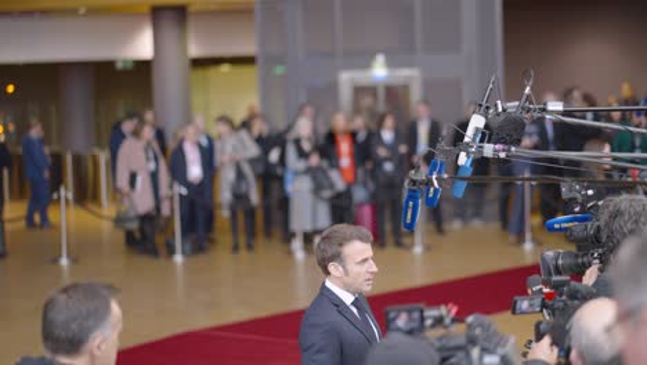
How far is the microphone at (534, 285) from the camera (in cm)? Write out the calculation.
Edges: (533, 274), (533, 294)
Actual size across the view ≈ 7.2 cm
Apparent size = 294 − 274 = 20 px
Focal length ≈ 1210 px
Depth = focal length × actual size ÷ apparent size = 1210 × 7.2 ÷ 20 = 435.6 cm
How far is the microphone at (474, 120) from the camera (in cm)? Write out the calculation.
Edges: (493, 75), (462, 165)
Actual size across the view ≈ 37.1 cm
Apparent size = √((493 − 462)² + (165 − 75)²) = 95 px
Depth = focal length × actual size ÷ apparent size = 1210 × 37.1 ÷ 95 = 472.5 cm
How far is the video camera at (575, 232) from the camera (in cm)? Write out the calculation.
Edges: (569, 182), (569, 275)
Actual size across the view ≈ 35.0 cm
Apparent size = 275 − 182 = 93 px
Depth = focal length × actual size ÷ apparent size = 1210 × 35.0 ÷ 93 = 455.4 cm
